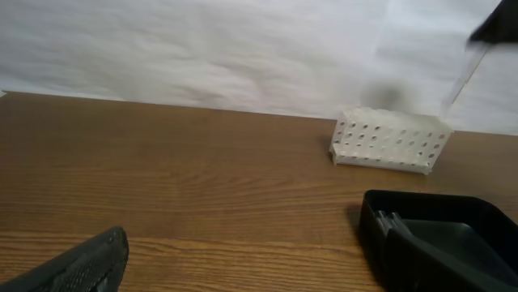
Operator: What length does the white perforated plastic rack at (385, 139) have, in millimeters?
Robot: 190
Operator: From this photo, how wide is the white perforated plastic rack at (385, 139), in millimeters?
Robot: 103
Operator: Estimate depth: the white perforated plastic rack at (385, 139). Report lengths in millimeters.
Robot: 466
